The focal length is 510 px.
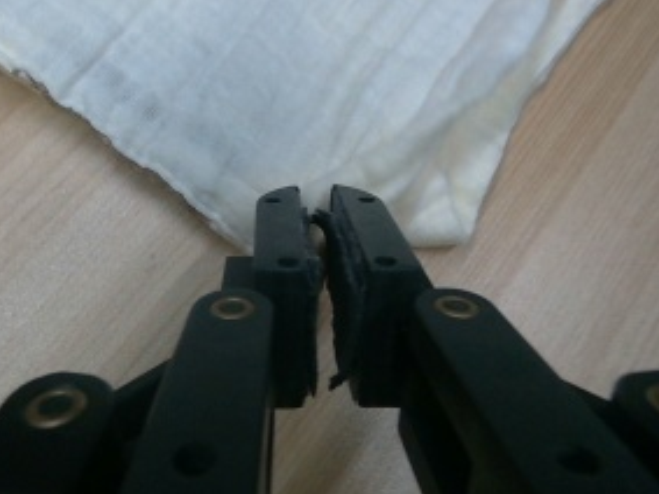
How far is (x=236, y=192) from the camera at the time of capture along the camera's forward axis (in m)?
0.123

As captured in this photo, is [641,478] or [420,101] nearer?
[641,478]

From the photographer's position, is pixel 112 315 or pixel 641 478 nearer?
pixel 641 478

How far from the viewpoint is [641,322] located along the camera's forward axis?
128mm

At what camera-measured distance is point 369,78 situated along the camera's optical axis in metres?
0.137

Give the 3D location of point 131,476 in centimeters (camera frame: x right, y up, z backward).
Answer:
(-1.9, -2.2, -4.7)

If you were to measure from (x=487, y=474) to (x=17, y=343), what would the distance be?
0.099 metres

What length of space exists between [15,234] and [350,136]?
0.086 m

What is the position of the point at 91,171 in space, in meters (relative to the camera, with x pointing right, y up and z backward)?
(-0.059, 0.019, -0.119)

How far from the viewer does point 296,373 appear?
0.083 meters

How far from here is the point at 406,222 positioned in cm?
12.6

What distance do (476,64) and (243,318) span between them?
108 millimetres

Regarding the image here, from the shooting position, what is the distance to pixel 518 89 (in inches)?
5.62

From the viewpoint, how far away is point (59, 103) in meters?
0.123

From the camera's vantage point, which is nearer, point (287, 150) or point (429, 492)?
point (429, 492)

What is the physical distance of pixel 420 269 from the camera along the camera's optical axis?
0.269ft

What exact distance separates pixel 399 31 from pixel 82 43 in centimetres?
8.8

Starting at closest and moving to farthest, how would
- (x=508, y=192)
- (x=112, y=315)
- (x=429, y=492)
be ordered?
(x=429, y=492) → (x=112, y=315) → (x=508, y=192)

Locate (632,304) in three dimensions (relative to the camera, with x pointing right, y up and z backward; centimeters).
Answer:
(7.2, -1.4, -12.9)

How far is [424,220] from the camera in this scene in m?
0.127

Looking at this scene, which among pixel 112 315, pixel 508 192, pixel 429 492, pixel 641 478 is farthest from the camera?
pixel 508 192

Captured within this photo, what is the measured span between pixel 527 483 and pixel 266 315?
3.8cm

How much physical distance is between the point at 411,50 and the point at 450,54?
11 millimetres
